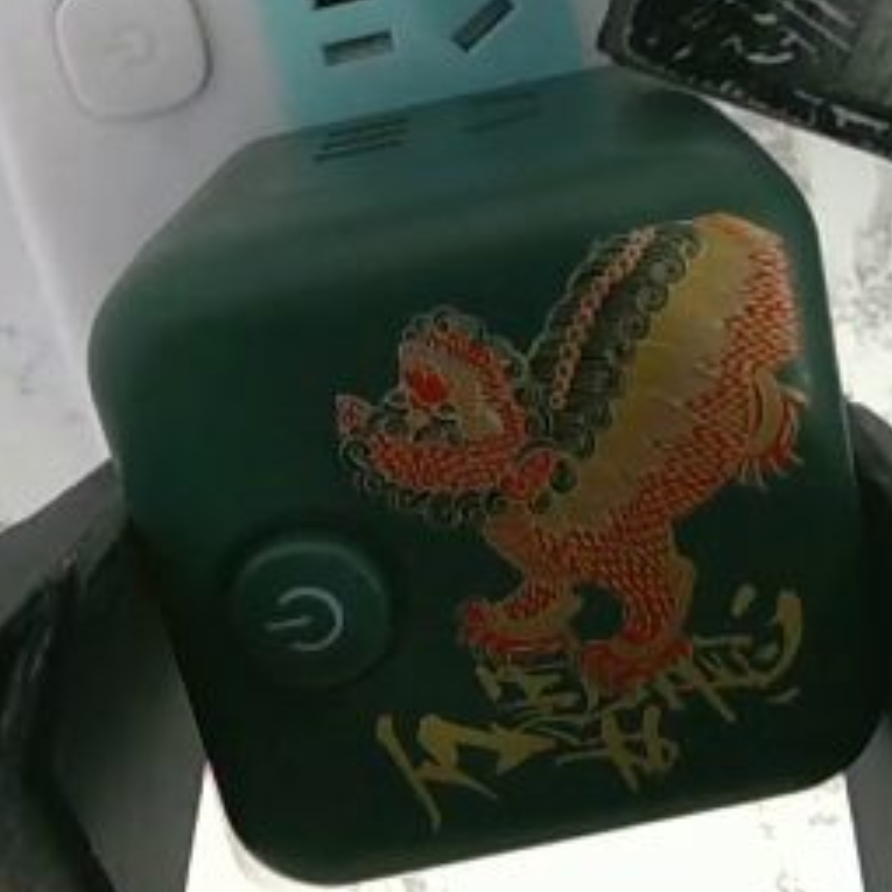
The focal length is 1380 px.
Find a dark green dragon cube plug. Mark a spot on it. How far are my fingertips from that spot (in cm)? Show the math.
Where the fingertips would meet: at (529, 439), depth ~ 14.9 cm
Dark green dragon cube plug: at (466, 386), depth ~ 10.3 cm
Forward = object depth - fingertip depth = 10.3 - 14.9 = -4.6 cm
Right of the fingertips ~ -0.4 cm
Down from the fingertips ~ -1.0 cm
Straight-line distance = sqrt(forward**2 + right**2 + down**2) = sqrt((-4.6)**2 + (-0.4)**2 + (-1.0)**2) = 4.7 cm
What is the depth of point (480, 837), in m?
0.112
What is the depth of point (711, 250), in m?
0.102
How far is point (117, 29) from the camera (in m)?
0.157
